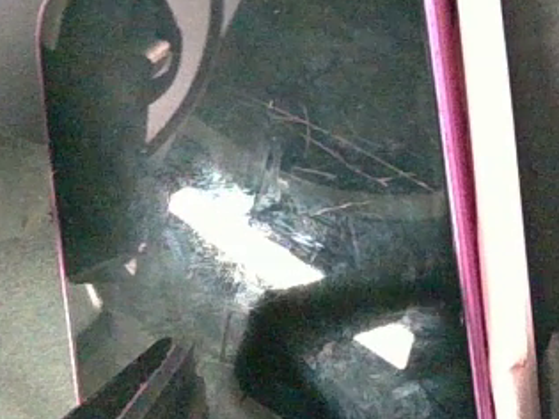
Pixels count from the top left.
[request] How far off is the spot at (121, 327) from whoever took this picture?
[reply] approximately 125 millimetres
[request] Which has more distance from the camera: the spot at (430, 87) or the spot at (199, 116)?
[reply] the spot at (199, 116)
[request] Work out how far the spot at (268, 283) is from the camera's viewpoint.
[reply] approximately 105 millimetres
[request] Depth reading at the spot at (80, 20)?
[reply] approximately 120 millimetres
